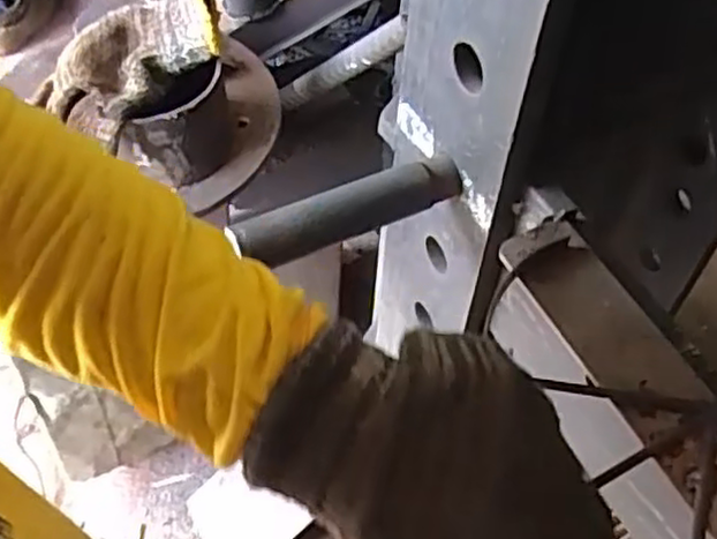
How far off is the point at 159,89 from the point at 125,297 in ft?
0.976

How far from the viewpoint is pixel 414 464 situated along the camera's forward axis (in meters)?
0.299

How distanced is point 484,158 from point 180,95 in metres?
0.228

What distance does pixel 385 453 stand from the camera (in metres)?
0.303

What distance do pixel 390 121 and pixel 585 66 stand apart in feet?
0.633

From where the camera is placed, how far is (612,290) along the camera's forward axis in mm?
443

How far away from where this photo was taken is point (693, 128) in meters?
0.672

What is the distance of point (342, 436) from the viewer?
30.9cm

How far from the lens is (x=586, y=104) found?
0.682 metres

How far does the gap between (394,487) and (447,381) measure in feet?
0.160

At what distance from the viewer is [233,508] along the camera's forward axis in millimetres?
1288

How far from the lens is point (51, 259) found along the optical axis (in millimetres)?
318

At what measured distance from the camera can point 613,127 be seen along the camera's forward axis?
69.1 centimetres

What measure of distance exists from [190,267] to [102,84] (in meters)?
0.301

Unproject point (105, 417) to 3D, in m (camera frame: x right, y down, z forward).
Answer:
(-0.369, 0.212, 1.218)

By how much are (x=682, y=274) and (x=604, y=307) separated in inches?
16.43

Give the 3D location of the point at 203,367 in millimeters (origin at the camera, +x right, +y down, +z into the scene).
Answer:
(-59, 37, 316)

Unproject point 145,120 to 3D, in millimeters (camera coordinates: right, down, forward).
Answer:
(-147, -105, 560)
